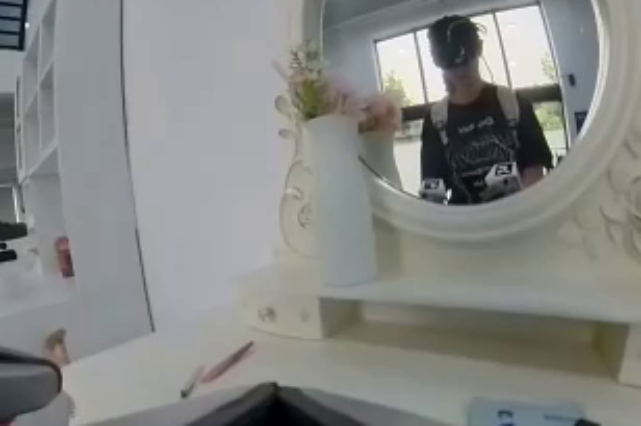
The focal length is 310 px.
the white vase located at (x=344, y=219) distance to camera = 42.8 centimetres
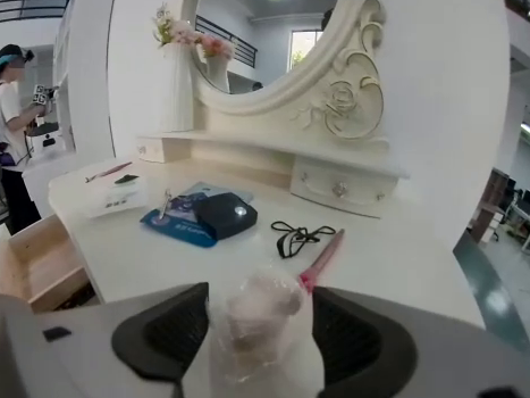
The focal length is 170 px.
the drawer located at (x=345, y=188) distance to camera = 25.4 centimetres
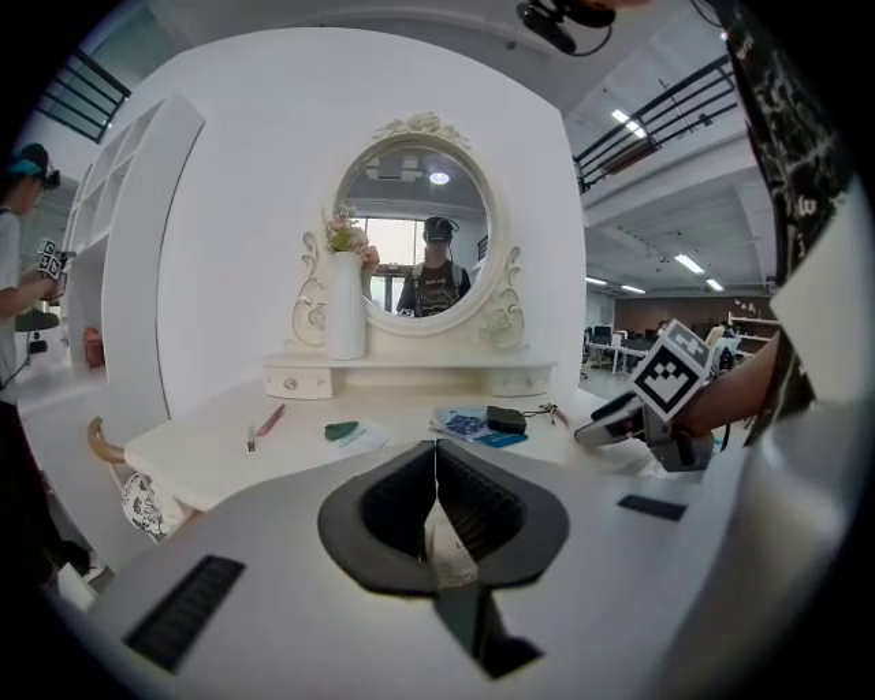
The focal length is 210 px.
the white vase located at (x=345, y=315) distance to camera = 42.8 centimetres
